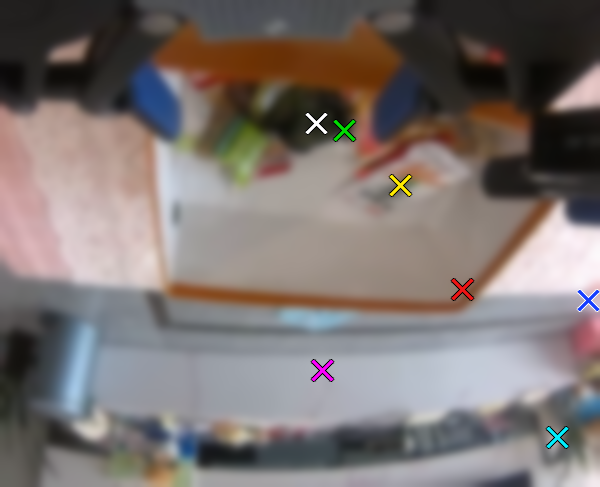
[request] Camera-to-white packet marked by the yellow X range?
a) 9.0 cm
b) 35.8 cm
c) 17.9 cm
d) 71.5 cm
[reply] b) 35.8 cm
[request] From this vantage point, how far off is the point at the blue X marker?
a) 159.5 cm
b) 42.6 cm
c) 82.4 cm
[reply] a) 159.5 cm
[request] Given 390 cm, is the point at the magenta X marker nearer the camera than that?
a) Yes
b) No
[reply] a) Yes
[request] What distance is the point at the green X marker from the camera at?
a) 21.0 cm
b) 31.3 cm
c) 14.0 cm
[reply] b) 31.3 cm
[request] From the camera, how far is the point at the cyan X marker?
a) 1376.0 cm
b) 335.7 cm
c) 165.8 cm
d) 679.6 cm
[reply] c) 165.8 cm
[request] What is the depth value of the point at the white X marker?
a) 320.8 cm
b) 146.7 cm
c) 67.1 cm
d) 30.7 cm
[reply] d) 30.7 cm
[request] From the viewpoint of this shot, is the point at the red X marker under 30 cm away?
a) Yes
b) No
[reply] b) No
